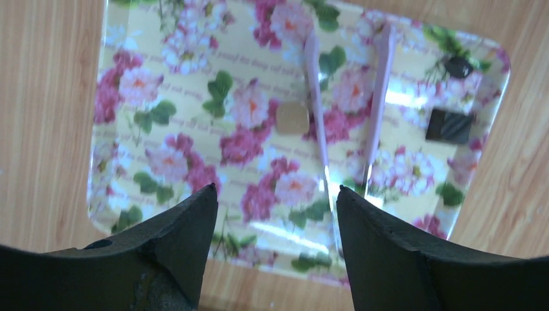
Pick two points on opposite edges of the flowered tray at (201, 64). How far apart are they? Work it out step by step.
Actual size ≈ 29.5 cm
Edge pixels: (96, 95), (474, 170)
Size in the image = √((474 − 96)² + (170 − 95)²) = 385 px
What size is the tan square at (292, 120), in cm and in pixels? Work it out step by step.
Actual size ≈ 2.5 cm
Edge pixels: (292, 102), (292, 134)
Size in the image = 134 − 102 = 32 px
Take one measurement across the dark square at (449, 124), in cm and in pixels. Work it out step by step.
Actual size ≈ 2.4 cm
Edge pixels: (446, 142), (452, 112)
Size in the image = √((452 − 446)² + (142 − 112)²) = 31 px
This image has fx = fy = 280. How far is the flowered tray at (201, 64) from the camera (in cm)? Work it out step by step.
Depth = focal length × actual size / size in the image = 280 × 29.5 / 385 = 21.5 cm
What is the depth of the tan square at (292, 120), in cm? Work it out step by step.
Depth = focal length × actual size / size in the image = 280 × 2.5 / 32 = 21.9 cm
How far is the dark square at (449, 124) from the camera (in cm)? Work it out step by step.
Depth = focal length × actual size / size in the image = 280 × 2.4 / 31 = 21.7 cm
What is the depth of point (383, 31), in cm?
20.6
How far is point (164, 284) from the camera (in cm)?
7.8
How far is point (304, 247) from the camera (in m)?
0.25
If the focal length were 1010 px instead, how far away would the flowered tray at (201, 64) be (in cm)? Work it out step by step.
Depth = focal length × actual size / size in the image = 1010 × 29.5 / 385 = 77.4 cm
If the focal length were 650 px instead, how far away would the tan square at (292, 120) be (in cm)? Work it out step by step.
Depth = focal length × actual size / size in the image = 650 × 2.5 / 32 = 50.8 cm
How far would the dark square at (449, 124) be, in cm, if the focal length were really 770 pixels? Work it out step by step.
Depth = focal length × actual size / size in the image = 770 × 2.4 / 31 = 59.6 cm
